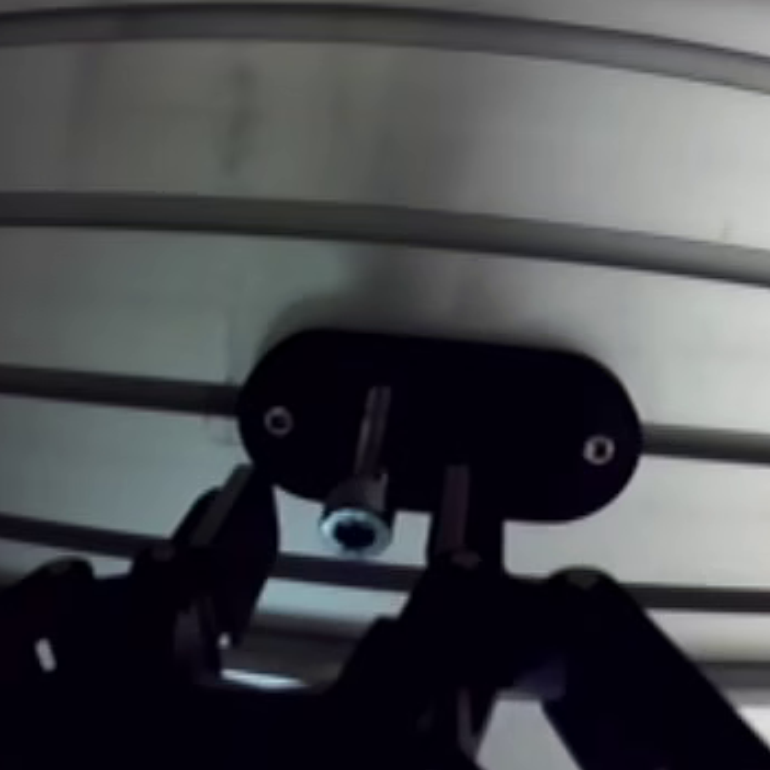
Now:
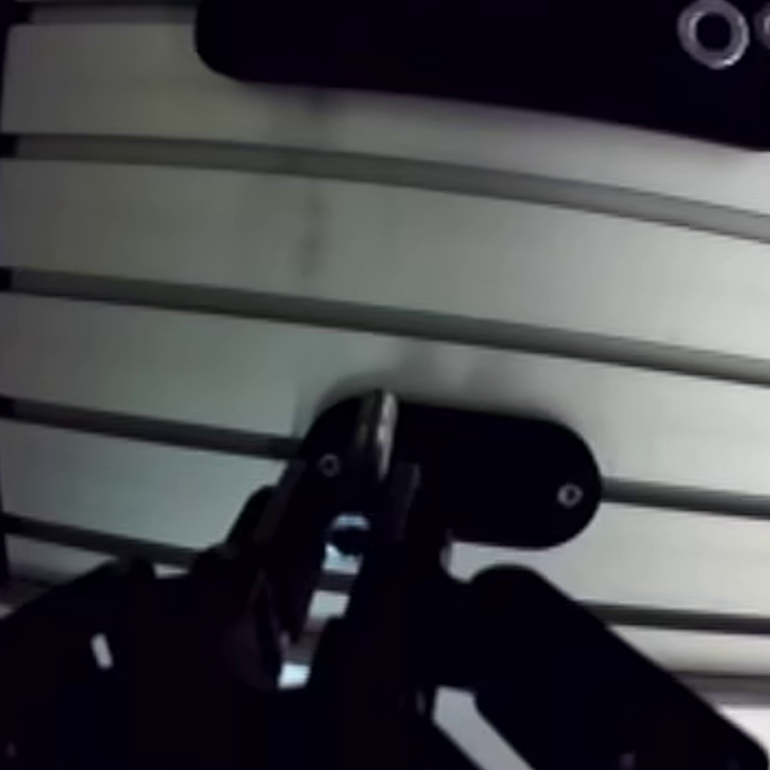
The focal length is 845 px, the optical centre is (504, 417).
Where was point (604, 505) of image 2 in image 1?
[643, 460]
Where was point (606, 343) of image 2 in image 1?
[636, 243]
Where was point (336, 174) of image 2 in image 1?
[270, 36]
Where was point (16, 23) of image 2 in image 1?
out of view
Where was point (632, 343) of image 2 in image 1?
[671, 243]
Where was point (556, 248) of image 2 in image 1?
[565, 117]
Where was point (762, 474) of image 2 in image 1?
out of view
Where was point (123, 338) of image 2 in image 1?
[16, 270]
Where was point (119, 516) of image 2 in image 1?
[29, 493]
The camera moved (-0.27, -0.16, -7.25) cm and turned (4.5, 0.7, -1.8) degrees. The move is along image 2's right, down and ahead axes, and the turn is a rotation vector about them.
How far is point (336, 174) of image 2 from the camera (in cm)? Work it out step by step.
Same point in image 1: (270, 36)
Lens distortion: too large to triangulate
Depth: about 26.9 cm
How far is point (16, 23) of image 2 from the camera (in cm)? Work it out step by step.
Same point in image 1: out of view, so can't triangulate
Depth: about 24.6 cm
